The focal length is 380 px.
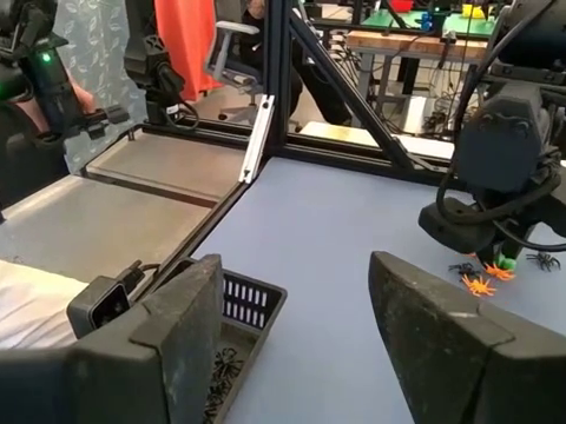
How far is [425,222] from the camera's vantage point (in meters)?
0.407

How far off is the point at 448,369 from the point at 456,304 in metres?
0.012

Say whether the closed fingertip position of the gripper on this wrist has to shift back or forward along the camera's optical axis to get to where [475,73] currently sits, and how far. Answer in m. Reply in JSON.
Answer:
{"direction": "forward", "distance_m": 0.217}

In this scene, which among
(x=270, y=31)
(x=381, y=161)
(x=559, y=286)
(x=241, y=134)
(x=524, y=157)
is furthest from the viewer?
(x=241, y=134)

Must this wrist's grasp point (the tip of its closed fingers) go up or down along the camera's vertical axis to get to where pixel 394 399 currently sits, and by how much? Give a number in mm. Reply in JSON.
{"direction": "down", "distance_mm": 135}

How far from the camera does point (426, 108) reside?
2.929 m

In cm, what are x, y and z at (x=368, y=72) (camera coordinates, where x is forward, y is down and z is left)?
(181.0, -65.5, -39.7)

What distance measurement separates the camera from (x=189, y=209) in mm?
1928

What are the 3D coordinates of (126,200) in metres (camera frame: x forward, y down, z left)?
(1.974, -0.060, 0.828)

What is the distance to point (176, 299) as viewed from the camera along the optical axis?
7.5 cm

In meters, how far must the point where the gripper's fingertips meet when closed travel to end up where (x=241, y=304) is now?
0.255

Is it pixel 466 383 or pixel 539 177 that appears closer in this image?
pixel 466 383

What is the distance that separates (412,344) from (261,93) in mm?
599

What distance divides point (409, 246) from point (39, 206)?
201.4 cm

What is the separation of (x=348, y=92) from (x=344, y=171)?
0.126m

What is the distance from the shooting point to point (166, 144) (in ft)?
8.368

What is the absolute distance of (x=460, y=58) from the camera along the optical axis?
1.666 m

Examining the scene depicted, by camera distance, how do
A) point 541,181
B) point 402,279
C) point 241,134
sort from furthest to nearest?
point 241,134
point 541,181
point 402,279

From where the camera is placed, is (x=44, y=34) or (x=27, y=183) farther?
(x=27, y=183)

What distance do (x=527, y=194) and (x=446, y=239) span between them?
7.9 centimetres

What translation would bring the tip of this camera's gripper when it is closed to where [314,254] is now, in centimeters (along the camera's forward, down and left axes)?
(35.2, 3.4, -3.3)

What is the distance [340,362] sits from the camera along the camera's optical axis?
34.3 cm

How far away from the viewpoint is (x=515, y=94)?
287 millimetres

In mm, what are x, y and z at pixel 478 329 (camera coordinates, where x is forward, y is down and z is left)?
(66, 19, -32)

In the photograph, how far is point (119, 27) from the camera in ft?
7.131

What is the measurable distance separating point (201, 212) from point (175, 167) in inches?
21.13

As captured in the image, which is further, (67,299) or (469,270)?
(67,299)
